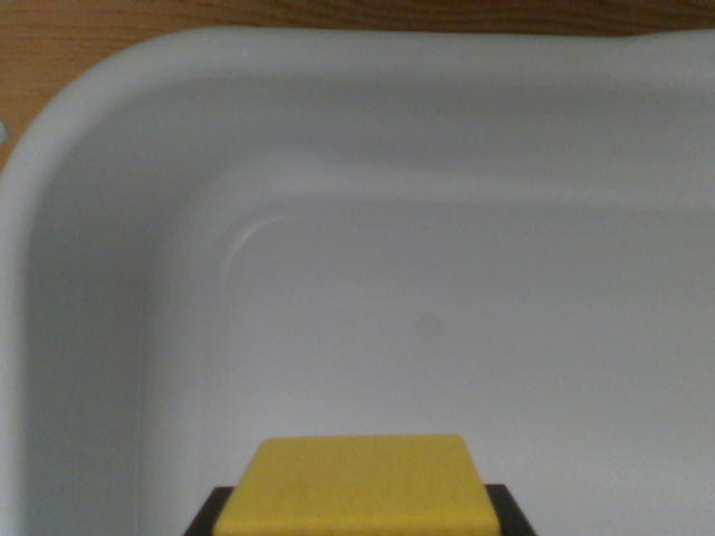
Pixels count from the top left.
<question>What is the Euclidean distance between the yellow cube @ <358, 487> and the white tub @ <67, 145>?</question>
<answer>18.6 cm</answer>
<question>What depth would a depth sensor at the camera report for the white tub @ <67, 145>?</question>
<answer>25.1 cm</answer>
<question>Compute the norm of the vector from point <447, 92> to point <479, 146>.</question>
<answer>8.9 cm</answer>
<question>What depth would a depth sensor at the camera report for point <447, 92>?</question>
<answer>25.2 cm</answer>
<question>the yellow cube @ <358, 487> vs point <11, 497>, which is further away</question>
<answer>point <11, 497></answer>
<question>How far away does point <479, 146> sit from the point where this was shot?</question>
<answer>33.6 cm</answer>
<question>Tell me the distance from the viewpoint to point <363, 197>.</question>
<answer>35.6 cm</answer>
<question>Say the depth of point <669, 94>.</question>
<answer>24.4 cm</answer>
